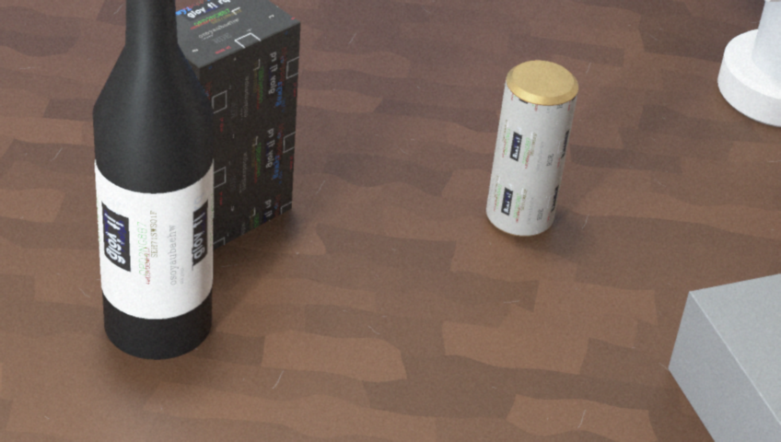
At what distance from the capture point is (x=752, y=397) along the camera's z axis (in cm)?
104.0

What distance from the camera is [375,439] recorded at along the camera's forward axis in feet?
3.539

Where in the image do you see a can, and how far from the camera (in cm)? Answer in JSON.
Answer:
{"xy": [531, 147], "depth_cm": 118.4}

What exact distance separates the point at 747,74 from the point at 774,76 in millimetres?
23

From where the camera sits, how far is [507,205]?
1.226 metres

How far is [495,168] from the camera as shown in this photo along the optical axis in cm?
122.3

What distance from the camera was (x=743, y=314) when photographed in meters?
1.086

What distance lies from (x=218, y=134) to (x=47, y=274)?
0.166m

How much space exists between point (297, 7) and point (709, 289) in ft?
1.727

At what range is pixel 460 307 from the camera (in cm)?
118.2

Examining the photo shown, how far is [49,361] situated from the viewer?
43.68 inches

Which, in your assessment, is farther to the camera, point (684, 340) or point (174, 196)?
point (684, 340)

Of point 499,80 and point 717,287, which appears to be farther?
point 499,80

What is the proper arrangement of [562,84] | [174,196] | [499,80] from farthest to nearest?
[499,80] → [562,84] → [174,196]

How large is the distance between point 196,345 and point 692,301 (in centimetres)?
34.3

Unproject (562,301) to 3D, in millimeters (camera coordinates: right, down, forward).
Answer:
(127, 60, 1195)

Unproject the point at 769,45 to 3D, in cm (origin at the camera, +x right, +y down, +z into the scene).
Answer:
(31.9, -14.8, 136.3)

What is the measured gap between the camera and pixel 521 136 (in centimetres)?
118.1
